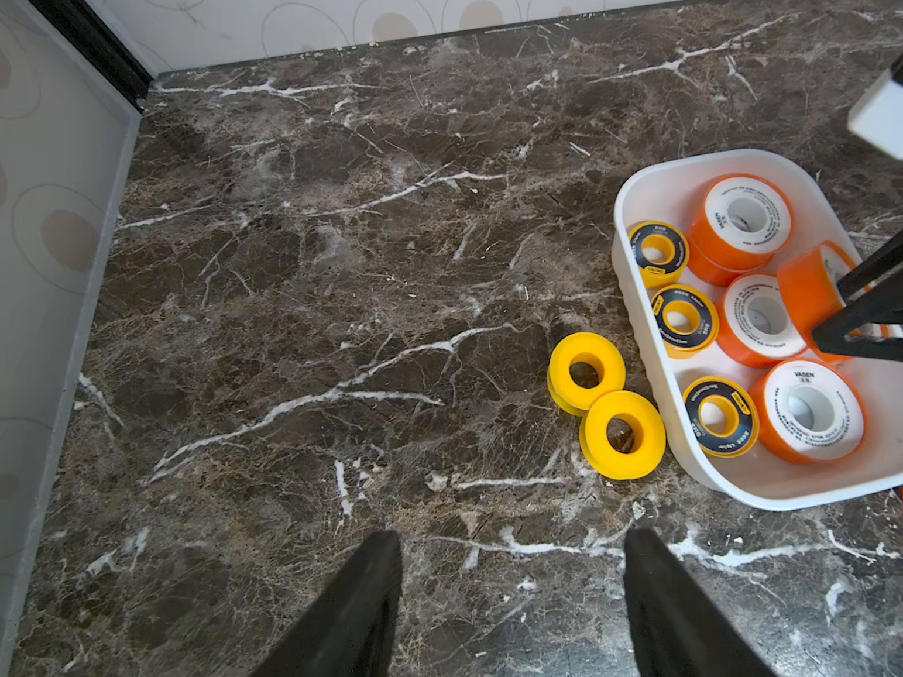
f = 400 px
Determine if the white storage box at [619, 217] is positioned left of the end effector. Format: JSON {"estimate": false}
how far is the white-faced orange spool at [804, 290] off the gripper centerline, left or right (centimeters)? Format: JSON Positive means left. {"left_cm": -17.7}
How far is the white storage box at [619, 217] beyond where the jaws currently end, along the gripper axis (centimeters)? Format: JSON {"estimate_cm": 24.3}
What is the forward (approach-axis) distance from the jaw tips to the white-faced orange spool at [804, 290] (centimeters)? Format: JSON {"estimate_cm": 15.7}
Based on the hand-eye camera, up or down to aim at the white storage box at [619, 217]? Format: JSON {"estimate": "up"}
